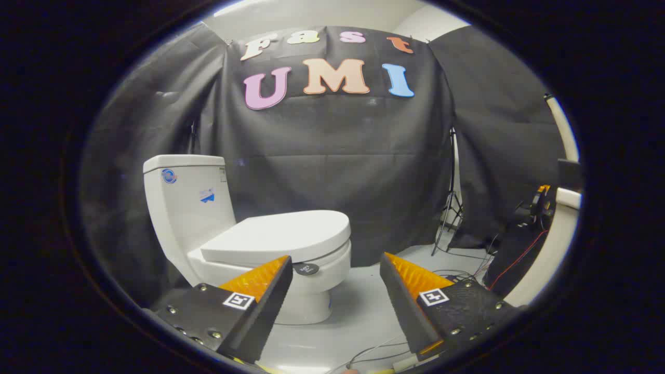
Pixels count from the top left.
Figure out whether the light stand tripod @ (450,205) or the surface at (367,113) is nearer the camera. the surface at (367,113)
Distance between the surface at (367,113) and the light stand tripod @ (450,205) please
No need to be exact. 0.80 m
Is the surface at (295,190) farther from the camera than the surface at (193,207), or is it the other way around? the surface at (295,190)
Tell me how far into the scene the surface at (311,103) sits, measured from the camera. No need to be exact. 0.77 m
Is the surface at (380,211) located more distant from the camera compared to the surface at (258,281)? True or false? true
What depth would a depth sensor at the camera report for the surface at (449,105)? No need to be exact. 0.76 m
